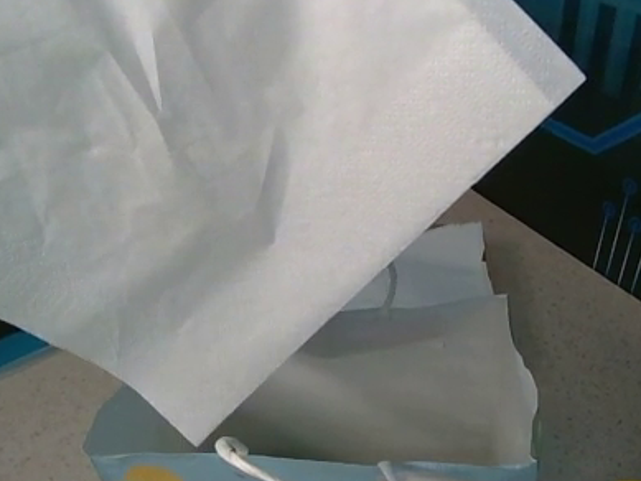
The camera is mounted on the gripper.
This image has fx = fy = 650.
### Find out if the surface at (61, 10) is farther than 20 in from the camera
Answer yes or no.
No

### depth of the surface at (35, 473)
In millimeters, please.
I'd say 615 mm.

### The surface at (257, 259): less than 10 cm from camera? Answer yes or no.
No

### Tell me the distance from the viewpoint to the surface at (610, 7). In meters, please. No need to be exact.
I'd say 0.61 m.

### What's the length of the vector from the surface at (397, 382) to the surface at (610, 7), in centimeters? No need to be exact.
Estimated: 43 cm.

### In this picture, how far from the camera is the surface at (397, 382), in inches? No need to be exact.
Looks like 16 in.

